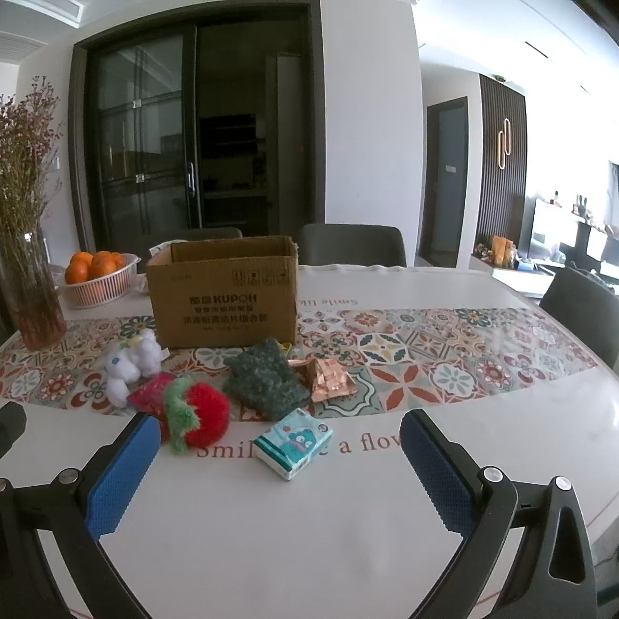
1. Thinking about the actual objects, which is larger, the cardboard box near (231, 291) or the teal cartoon-printed tissue pack?
cardboard box
2. If the teal cartoon-printed tissue pack stays put, does the cardboard box near (231, 291) need a nudge closer to the camera or farther from the camera to meet it?
closer
3. With respect to the picture, does the teal cartoon-printed tissue pack head down or up to reach the cardboard box near (231, 291)?
up
